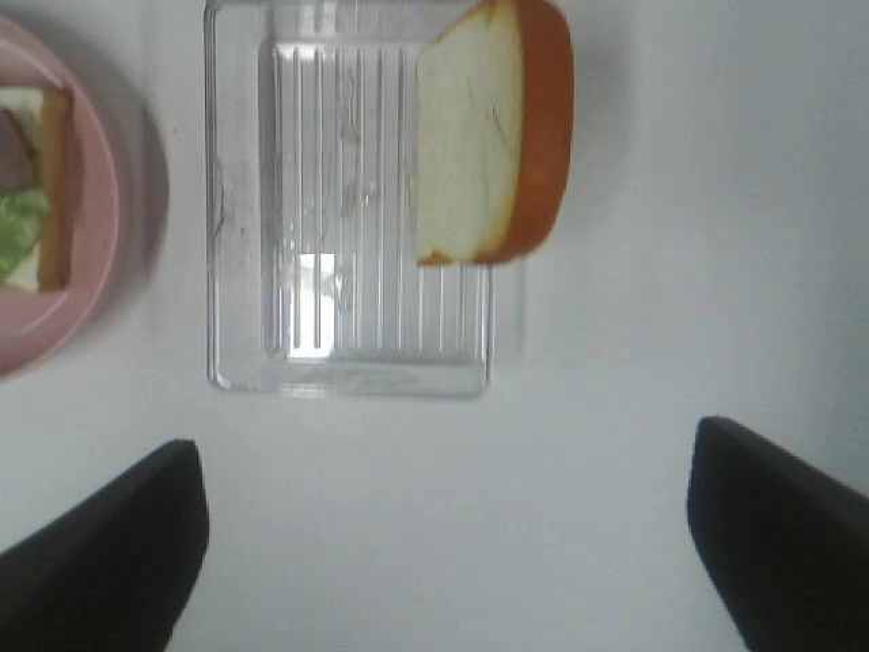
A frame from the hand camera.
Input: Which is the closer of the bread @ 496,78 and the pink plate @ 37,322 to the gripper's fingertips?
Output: bread
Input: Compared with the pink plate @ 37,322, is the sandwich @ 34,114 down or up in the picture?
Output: up
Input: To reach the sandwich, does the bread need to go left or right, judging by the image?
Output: left
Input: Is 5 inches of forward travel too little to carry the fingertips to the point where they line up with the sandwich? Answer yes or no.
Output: yes
